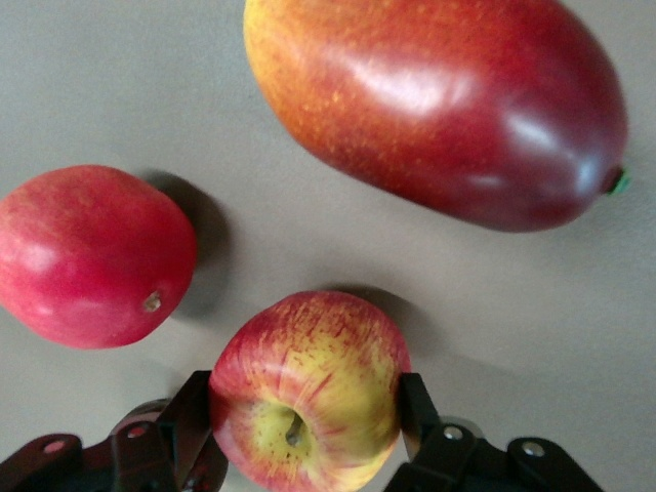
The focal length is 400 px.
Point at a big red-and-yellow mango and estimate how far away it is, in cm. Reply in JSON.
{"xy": [441, 103], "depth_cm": 9.6}
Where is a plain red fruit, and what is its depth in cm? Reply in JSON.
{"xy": [93, 257], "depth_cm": 13.8}
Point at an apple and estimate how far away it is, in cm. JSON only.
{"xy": [309, 390], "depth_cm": 12.2}
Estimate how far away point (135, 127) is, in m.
0.191
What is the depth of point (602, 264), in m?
0.145
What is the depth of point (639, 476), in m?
0.159
